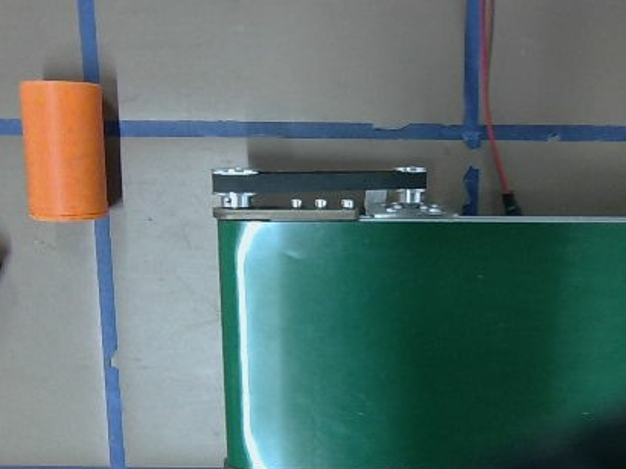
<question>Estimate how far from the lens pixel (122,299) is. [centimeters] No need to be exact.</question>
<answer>48 centimeters</answer>
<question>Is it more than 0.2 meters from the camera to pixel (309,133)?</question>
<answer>yes</answer>
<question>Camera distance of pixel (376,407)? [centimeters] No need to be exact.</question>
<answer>41 centimeters</answer>
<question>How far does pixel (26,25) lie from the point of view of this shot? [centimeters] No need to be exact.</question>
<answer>46 centimeters</answer>
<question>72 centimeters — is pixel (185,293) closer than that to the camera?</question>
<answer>yes</answer>
